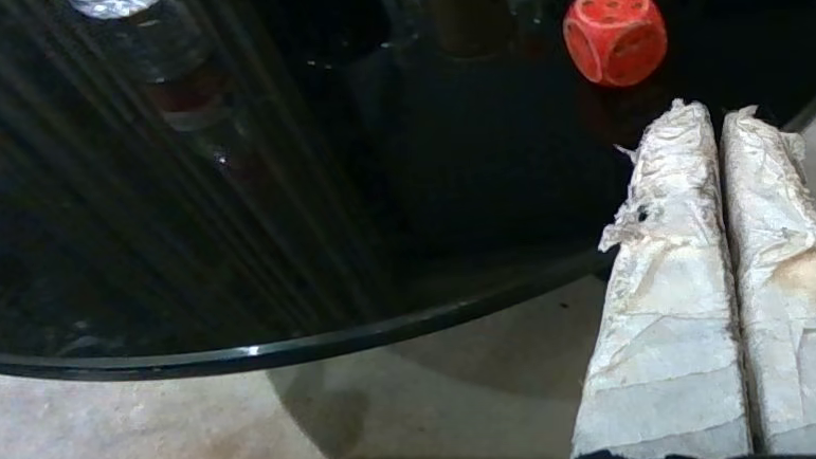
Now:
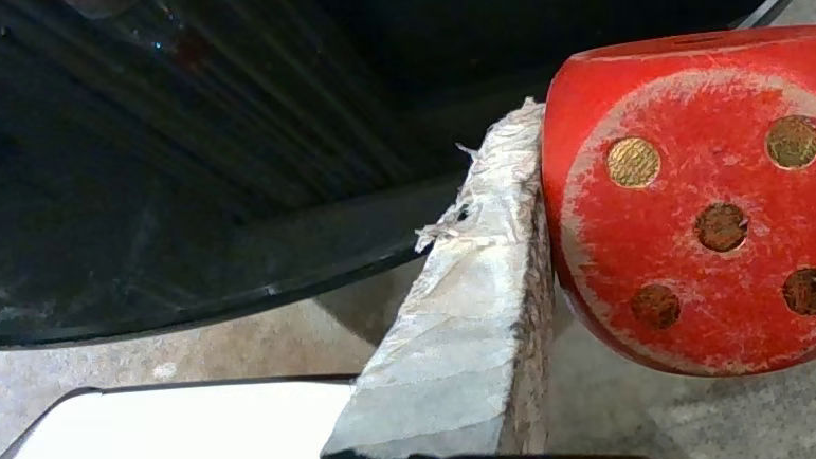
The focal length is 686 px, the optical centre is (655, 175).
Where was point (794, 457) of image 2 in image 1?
out of view
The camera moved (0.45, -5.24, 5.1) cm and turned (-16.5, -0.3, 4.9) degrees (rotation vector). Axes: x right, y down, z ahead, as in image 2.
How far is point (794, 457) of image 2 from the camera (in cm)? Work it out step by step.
Match in image 1: out of view, so can't triangulate
Depth ≈ 62.5 cm
